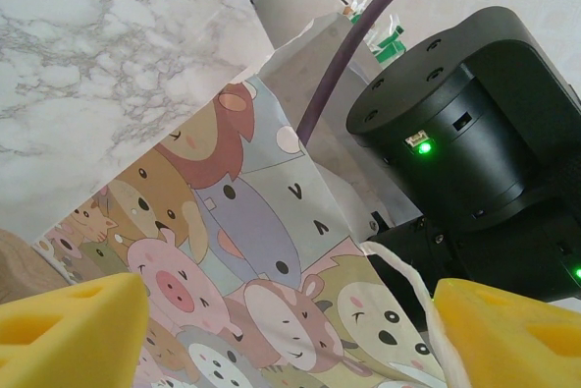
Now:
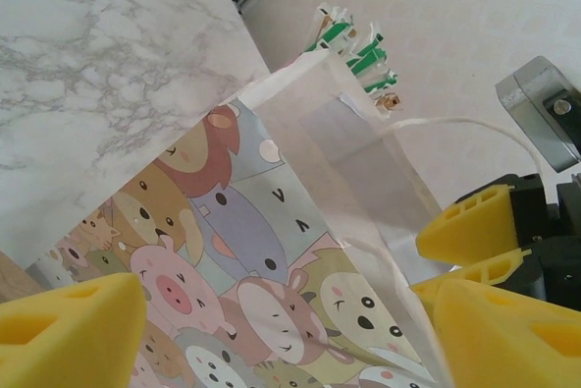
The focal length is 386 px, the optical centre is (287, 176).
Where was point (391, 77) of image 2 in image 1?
hidden
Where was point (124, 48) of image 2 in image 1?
[138, 35]
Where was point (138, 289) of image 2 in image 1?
on the gripper
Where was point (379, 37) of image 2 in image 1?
[399, 30]
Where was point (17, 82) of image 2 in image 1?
[32, 66]
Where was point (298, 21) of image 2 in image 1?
[311, 12]
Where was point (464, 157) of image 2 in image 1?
hidden
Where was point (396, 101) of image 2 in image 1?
hidden
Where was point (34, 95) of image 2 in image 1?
[50, 81]
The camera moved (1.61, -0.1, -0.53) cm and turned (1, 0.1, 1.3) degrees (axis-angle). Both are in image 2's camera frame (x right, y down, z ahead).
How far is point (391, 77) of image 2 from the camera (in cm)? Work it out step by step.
In image 1: hidden, so can't triangulate
Depth ≈ 43.0 cm
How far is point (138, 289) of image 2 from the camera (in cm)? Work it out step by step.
In image 1: it moves with the camera, so can't triangulate
Depth ≈ 9.3 cm
